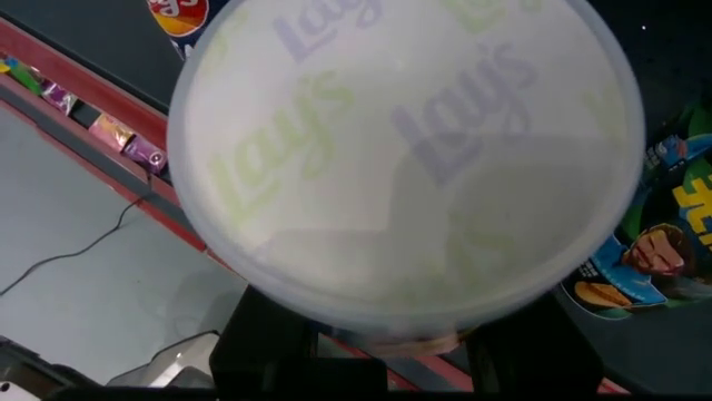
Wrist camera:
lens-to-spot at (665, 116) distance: 32 centimetres.
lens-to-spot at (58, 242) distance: 129 centimetres.
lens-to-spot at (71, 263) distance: 127 centimetres.
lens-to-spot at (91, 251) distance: 128 centimetres.
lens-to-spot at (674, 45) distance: 33 centimetres.
